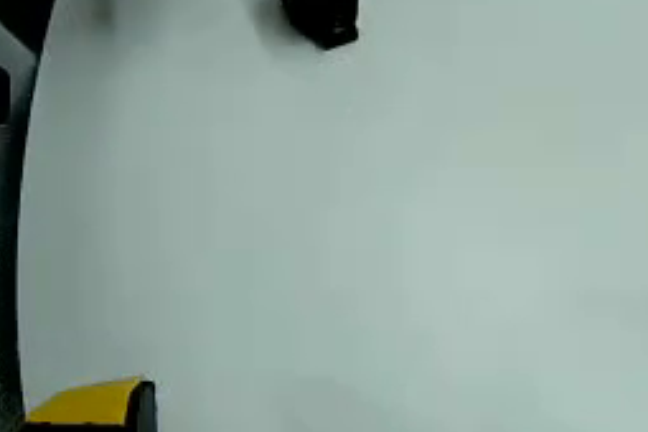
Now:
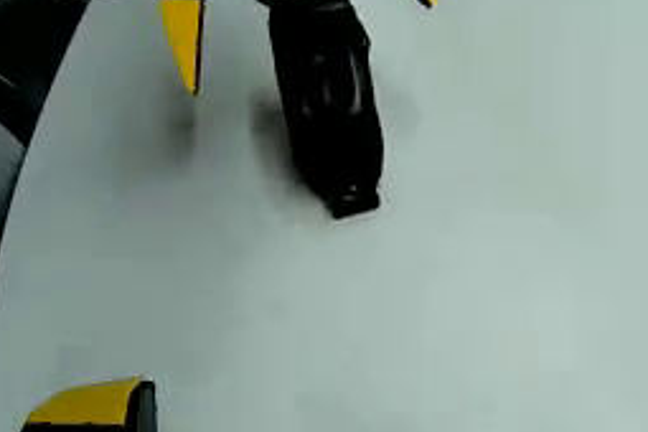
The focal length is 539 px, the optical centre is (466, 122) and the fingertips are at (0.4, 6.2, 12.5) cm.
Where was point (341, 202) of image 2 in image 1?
[329, 35]
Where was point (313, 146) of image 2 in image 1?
out of view
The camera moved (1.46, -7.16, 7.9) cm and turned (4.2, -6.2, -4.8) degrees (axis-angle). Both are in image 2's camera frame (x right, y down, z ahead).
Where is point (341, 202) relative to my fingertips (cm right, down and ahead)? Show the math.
In image 1: (329, 35)
Lens distortion: small
Without the rotation = (329, 35) rotated by (-4.2, 6.2, 4.8) degrees = (396, 68)
Parallax in y = 68 - 202 = -134 px
Pixels from centre = 68 - 122 = -54 px
Depth = (focal length * move down - pixels from centre * move ahead) / parallax = (539 * (-7.16) - (-54) * 7.9) / (-134) = (-3859.24 - (-426.6)) / (-134) = -3432.64 / (-134) = 25.6 cm
Right of the camera: about -6.1 cm
Down from the camera: about 3.9 cm
From the fingertips = (right, down, depth) - fingertips = (-6.1, 3.9, 25.6) - (0.4, 6.2, 12.5) = (-6.5, -2.3, 13.1) cm
Would closing now pinch that exact spot? no
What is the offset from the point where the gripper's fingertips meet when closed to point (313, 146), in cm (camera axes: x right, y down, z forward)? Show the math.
In image 1: out of view, so can't triangulate
Depth by eye: about 25.5 cm
Right of the camera: about -7.4 cm
Down from the camera: about 1.2 cm
From the fingertips = (right, down, depth) - fingertips = (-7.4, 1.2, 25.5) - (0.4, 6.2, 12.5) = (-7.8, -5.0, 13.0) cm
Would closing now pinch that exact spot? no
